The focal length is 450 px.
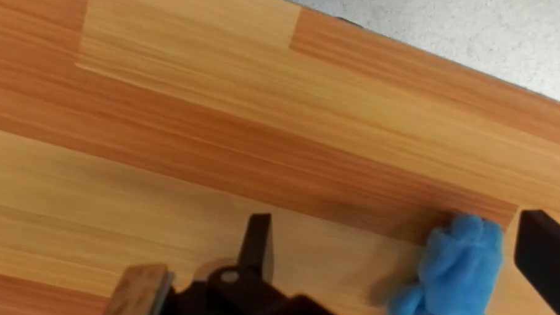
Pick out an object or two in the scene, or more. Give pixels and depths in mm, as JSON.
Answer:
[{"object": "blue plush toy", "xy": [462, 272], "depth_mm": 166}]

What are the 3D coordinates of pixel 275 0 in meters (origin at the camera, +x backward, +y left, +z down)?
(-0.169, 0.001, -0.057)

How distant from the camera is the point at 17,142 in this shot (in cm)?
18.1

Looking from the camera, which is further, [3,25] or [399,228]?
[399,228]

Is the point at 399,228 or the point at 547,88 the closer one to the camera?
the point at 399,228

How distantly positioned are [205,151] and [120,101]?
0.036m

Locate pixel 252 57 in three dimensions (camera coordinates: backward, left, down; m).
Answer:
(-0.174, 0.010, -0.038)

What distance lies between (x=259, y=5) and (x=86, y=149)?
86mm

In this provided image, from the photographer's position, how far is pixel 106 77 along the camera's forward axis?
0.175m

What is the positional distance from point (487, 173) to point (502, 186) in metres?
0.010

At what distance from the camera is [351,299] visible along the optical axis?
0.674 feet

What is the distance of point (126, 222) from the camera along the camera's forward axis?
0.632ft

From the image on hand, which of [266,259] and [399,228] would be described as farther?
[399,228]

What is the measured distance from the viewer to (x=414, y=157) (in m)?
0.187

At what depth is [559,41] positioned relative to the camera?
774 mm

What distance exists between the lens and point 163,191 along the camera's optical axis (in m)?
0.189

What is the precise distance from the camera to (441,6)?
2.485ft

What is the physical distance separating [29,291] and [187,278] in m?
0.066
